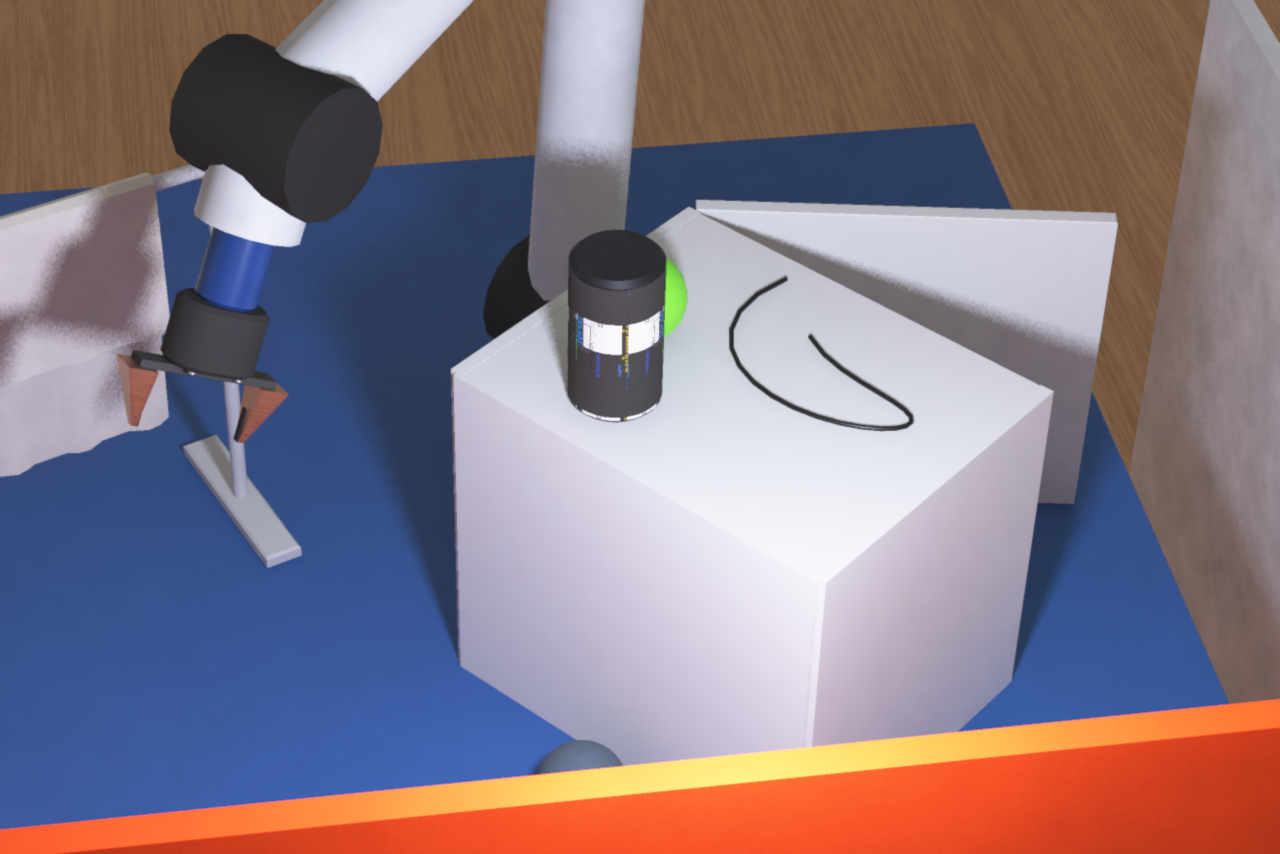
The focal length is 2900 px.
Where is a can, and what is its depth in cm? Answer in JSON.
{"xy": [616, 325], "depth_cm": 194.2}
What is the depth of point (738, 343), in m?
2.07
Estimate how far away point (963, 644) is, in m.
2.11
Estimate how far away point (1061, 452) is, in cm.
234.2
